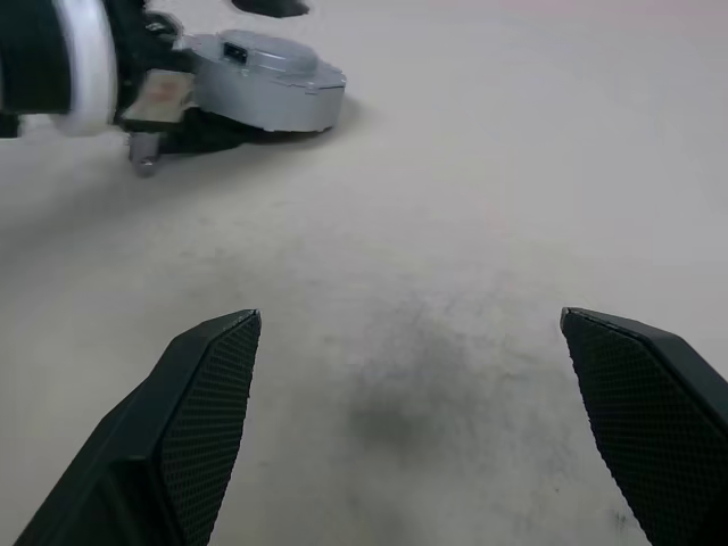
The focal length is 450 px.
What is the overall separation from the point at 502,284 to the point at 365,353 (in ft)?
0.210

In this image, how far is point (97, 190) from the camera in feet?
0.737

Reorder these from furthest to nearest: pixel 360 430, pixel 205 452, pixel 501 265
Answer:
pixel 501 265 → pixel 360 430 → pixel 205 452

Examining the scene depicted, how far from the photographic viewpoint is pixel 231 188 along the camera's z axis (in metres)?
0.225

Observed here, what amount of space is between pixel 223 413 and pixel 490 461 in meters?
0.089

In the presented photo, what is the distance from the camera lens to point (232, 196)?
221 mm

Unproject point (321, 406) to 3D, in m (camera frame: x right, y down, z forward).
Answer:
(-0.012, 0.043, 0.144)

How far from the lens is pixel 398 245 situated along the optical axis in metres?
0.198

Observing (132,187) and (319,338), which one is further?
(132,187)

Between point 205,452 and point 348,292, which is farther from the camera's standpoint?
point 348,292

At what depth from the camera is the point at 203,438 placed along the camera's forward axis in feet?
0.228

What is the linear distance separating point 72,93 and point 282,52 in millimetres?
100

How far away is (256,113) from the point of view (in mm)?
237

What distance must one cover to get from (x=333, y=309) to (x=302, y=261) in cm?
3.0

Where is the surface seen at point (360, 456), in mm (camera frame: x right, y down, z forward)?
(1, 55, 133)

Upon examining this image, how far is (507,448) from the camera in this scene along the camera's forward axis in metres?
0.135

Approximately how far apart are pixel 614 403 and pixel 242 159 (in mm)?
211

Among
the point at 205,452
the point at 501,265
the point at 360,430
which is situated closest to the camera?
the point at 205,452

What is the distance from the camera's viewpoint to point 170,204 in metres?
0.216

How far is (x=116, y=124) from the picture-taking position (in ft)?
0.641

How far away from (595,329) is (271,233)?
0.146 m

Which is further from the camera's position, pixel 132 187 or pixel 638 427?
pixel 132 187

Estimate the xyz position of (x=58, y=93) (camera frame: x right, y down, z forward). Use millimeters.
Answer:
(-113, -68, 167)
